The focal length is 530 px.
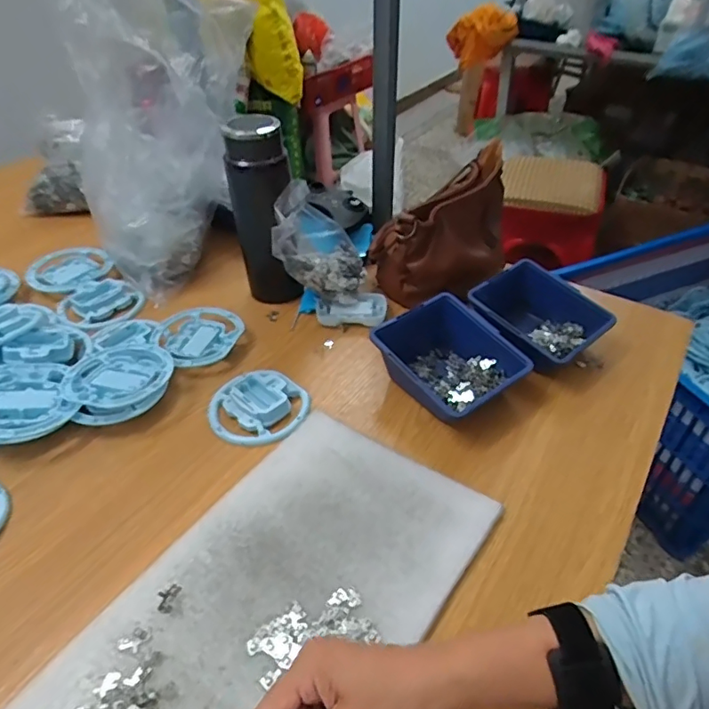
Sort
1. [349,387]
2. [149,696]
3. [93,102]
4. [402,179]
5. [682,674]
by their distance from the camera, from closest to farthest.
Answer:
[682,674], [149,696], [349,387], [93,102], [402,179]

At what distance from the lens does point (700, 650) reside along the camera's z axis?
28.1 centimetres

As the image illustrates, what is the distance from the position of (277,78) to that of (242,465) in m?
1.627

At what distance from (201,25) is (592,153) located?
147.2 cm

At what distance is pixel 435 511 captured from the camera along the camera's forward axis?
18.36 inches

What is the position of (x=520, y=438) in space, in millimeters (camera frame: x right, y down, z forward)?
(172, 86, 535)

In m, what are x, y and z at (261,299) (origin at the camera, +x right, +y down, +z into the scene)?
(-0.122, -0.073, 0.721)

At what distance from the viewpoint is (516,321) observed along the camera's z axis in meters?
0.700

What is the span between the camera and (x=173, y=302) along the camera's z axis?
2.384ft

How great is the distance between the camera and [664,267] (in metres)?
1.320

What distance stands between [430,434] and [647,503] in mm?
886

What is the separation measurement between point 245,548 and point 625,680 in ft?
0.961

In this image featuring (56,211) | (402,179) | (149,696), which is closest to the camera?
(149,696)

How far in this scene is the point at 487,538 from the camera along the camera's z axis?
17.68 inches

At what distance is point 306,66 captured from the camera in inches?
74.51

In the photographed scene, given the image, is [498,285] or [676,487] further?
[676,487]

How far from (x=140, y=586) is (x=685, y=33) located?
5.471 ft

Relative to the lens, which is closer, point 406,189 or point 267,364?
point 267,364

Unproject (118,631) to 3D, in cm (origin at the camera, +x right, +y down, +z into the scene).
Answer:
(-17.3, 20.5, 40.8)

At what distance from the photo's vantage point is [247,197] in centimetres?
63.2

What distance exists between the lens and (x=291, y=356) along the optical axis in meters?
0.632

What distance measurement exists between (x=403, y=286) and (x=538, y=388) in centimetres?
21.4

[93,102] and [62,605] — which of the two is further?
[93,102]
